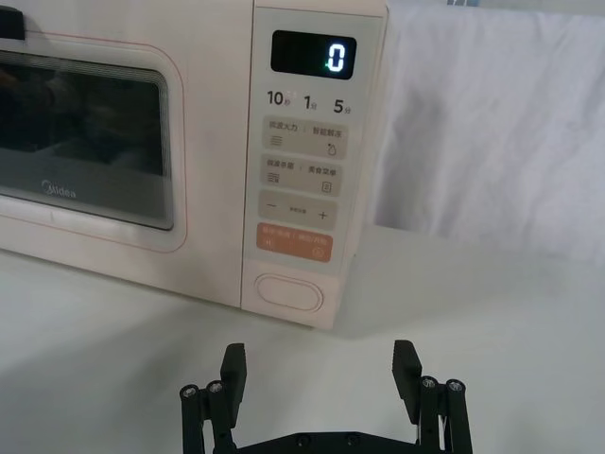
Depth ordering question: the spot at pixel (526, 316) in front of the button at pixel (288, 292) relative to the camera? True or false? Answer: false
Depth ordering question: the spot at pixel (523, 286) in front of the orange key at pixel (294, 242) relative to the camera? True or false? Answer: false
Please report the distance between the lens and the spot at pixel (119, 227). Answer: 32.6 cm
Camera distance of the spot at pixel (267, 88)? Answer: 24.4 cm
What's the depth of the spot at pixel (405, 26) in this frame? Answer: 52.8 cm
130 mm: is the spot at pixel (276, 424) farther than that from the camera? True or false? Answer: true
